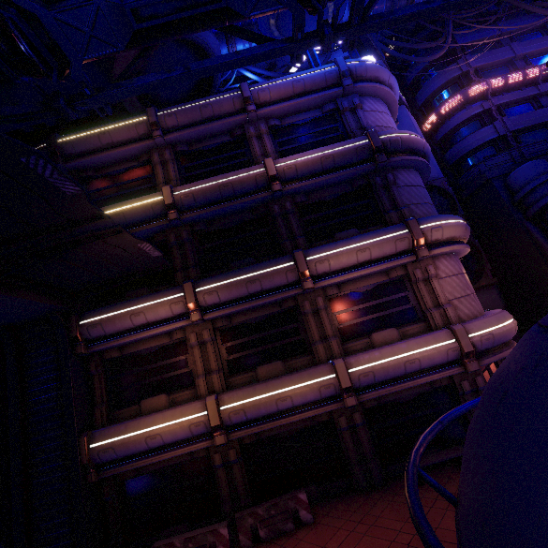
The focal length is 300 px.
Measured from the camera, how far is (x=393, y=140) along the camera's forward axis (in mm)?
14030

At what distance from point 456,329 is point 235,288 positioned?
875 centimetres

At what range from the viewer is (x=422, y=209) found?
1443 centimetres

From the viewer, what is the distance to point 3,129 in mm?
18986

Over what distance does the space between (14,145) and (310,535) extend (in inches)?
495

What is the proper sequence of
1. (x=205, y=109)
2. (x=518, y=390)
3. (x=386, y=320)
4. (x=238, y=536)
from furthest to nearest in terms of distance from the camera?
1. (x=205, y=109)
2. (x=386, y=320)
3. (x=238, y=536)
4. (x=518, y=390)

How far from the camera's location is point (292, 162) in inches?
543

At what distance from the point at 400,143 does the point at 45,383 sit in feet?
60.5

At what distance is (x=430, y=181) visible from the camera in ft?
74.2

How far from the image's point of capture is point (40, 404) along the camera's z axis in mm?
11511

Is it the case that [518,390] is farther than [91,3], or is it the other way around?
[91,3]

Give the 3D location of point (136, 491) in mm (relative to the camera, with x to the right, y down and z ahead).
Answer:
(-5454, 8568, 11808)

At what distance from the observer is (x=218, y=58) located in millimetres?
5456

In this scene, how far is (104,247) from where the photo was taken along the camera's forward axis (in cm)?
940

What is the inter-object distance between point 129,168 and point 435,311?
16078mm

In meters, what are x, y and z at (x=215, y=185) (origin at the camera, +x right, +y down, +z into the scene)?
(-2.67, -4.08, 13.60)

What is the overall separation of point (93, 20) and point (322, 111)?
1350 centimetres

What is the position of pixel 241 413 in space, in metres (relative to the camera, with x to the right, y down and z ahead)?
(-1.24, 5.21, 11.25)

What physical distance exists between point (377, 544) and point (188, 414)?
23.1 feet

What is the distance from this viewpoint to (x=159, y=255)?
11.0 m

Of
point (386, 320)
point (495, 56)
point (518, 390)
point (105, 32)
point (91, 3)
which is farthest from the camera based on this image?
point (495, 56)

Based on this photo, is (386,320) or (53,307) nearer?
(53,307)

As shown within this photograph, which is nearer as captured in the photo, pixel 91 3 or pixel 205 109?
pixel 91 3
